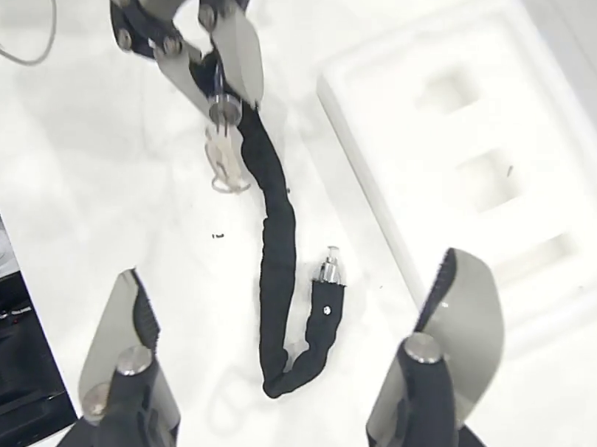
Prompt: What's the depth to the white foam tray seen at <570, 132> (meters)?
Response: 0.318 m.

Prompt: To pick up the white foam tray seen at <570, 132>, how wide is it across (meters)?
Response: 0.227 m.

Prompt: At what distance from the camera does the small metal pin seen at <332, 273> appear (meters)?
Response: 0.350 m.

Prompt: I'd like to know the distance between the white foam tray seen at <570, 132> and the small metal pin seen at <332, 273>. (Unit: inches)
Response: 10.4 in.

